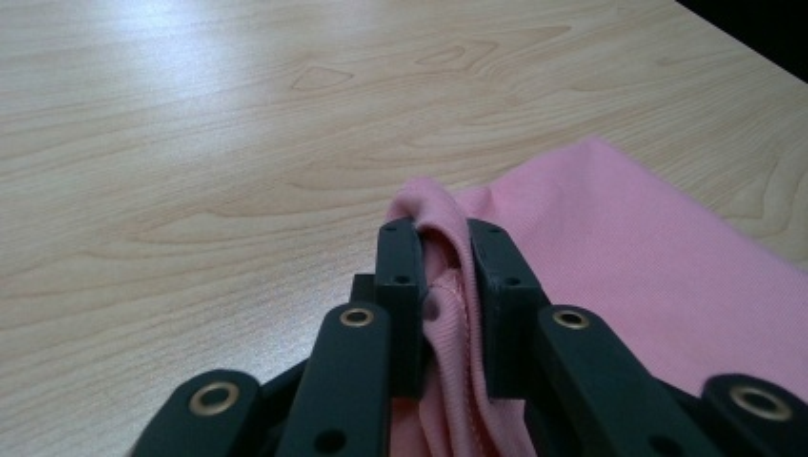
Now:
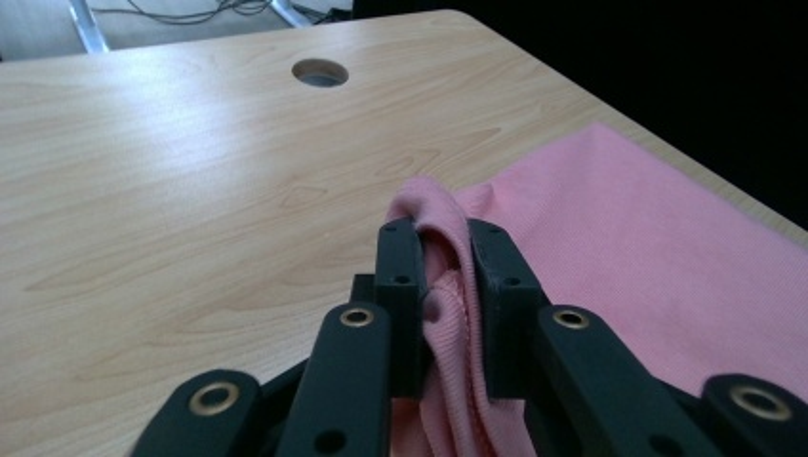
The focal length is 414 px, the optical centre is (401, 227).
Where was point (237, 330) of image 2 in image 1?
[222, 243]
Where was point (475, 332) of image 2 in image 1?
on the gripper
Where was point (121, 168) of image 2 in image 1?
[67, 22]
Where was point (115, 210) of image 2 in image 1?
[53, 72]
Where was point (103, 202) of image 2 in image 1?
[37, 61]
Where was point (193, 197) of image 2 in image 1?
[169, 67]
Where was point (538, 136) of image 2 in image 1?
[616, 40]
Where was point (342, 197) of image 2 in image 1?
[372, 84]
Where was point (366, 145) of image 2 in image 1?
[404, 28]
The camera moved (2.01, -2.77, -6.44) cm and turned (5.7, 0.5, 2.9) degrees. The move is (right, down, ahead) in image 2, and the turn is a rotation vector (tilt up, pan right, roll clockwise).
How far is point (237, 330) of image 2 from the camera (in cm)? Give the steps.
In image 1: (222, 243)
Lens distortion: small
With the camera's turn undone = (222, 243) rotated by (-5.7, -0.5, -2.9) degrees = (218, 294)
Shift in y = 294 - 330 = -36 px
Pixels from centre = 294 - 227 = 67 px
Depth = (focal length * move down - pixels from centre * move ahead) / shift = (414 * (-2.77) - 67 * (-6.44)) / (-36) = (-1146.78 - (-431.48)) / (-36) = -715.3 / (-36) = 19.9 cm
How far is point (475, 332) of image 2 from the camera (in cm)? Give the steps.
In image 1: it moves with the camera, so can't triangulate
Estimated depth: about 8.2 cm
